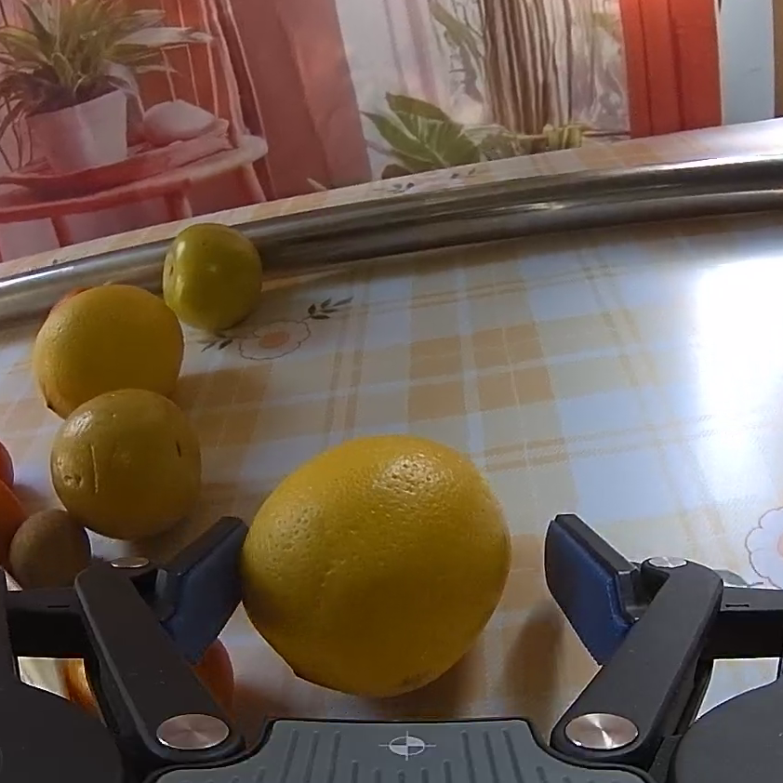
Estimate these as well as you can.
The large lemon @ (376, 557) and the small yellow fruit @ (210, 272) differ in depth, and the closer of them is the large lemon.
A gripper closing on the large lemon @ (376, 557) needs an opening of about 49 mm.
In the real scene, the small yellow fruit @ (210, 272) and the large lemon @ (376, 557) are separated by 205 mm, point to point.
